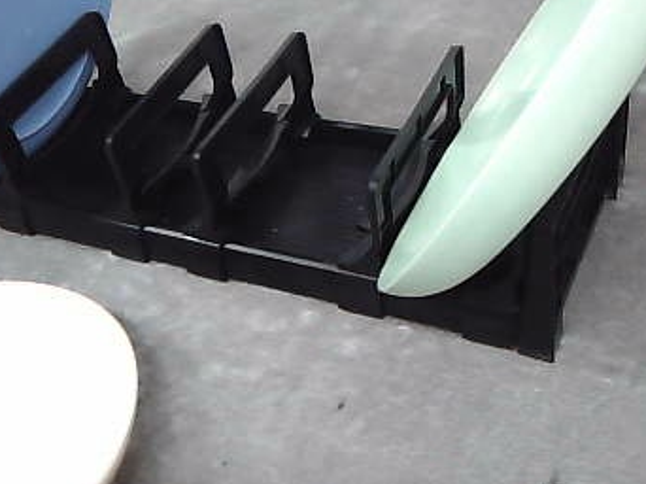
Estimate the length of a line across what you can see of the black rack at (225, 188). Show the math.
Physical span ≈ 12.5 cm
Edges: (234, 279), (292, 34)
Span in pixels = √((292 − 234)² + (279 − 34)²) = 252 px
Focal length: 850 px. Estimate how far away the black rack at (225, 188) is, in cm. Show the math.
Distance from the camera = focal length × physical span ÷ span in pixels = 850 × 12.5 ÷ 252 = 42.2 cm
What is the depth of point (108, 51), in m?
0.51
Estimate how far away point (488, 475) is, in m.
0.34
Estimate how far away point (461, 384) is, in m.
0.36
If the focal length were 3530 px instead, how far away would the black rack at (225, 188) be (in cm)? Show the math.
Distance from the camera = focal length × physical span ÷ span in pixels = 3530 × 12.5 ÷ 252 = 175.1 cm
